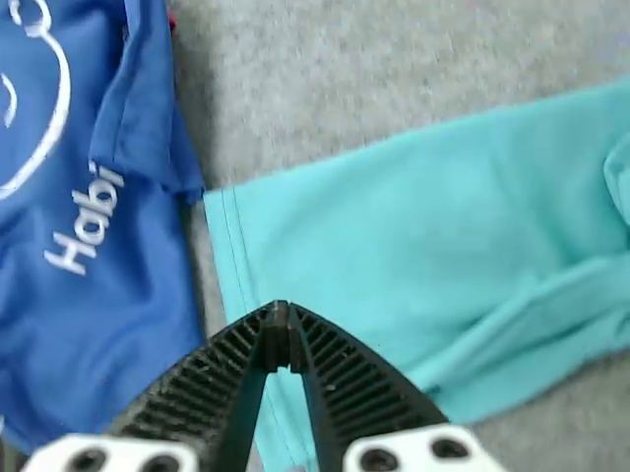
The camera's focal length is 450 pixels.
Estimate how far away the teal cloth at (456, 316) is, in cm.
22.7
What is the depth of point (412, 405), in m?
0.08
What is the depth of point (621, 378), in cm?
21.2
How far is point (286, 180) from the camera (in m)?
0.25
